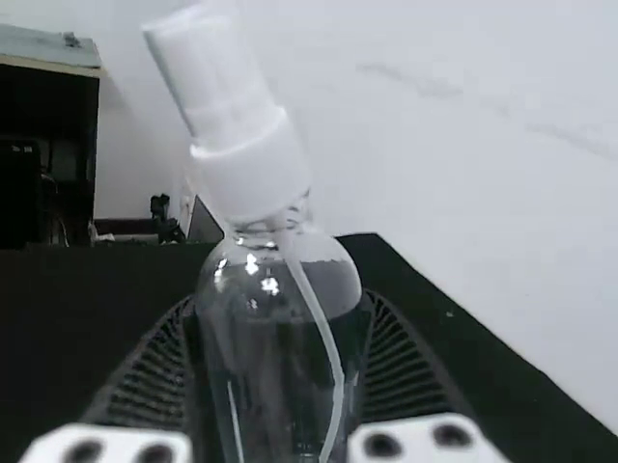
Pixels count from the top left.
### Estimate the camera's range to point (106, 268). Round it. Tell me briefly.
In camera coordinates, point (106, 268) has a depth of 17 inches.

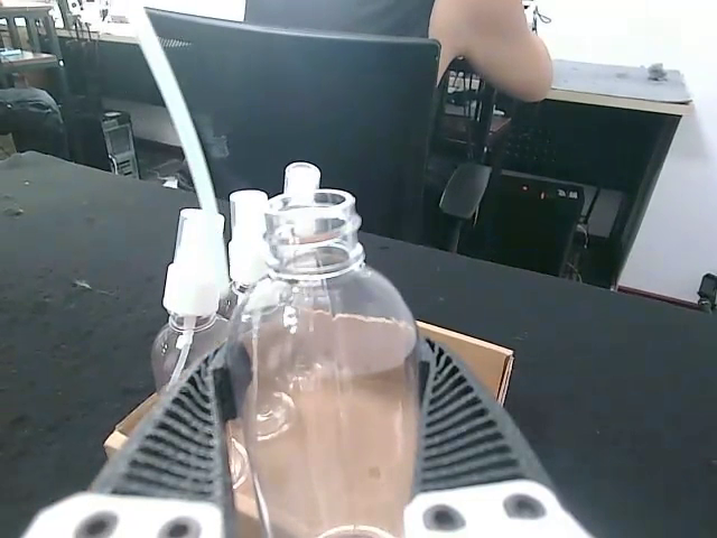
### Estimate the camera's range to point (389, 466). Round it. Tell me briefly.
In camera coordinates, point (389, 466) has a depth of 5 inches.

